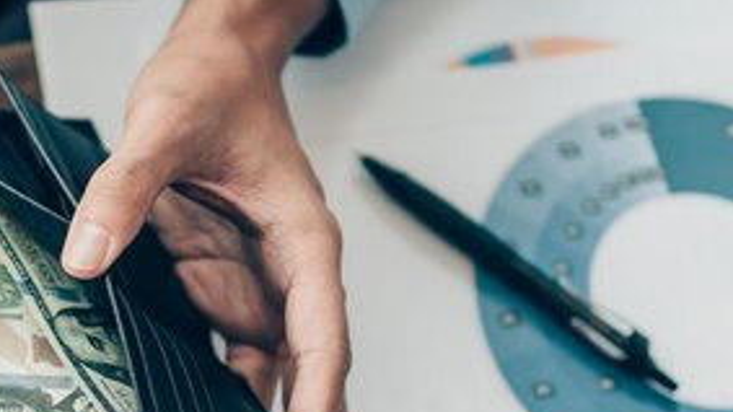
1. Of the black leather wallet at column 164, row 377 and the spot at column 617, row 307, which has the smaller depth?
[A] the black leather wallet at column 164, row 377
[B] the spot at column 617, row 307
A
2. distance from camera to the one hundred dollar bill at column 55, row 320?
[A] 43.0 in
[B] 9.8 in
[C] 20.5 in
C
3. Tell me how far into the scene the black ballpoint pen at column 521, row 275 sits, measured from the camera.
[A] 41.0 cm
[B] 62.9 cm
B
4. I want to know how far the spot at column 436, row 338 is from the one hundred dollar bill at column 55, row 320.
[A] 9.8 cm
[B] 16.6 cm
B
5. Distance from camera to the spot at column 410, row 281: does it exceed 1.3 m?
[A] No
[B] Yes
A
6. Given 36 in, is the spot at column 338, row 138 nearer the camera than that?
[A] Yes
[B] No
A
